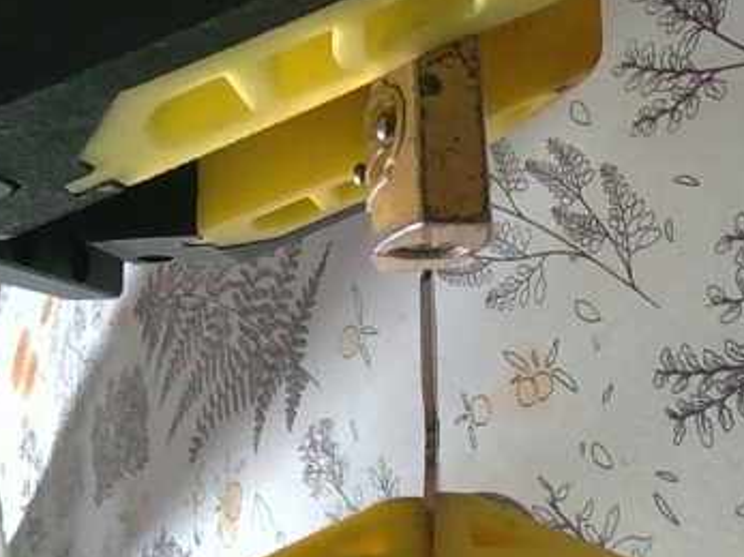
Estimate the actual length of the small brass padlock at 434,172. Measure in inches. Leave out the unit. 0.9
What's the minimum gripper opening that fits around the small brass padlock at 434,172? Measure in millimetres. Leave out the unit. 13
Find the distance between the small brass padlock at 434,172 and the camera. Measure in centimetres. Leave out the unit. 8.7
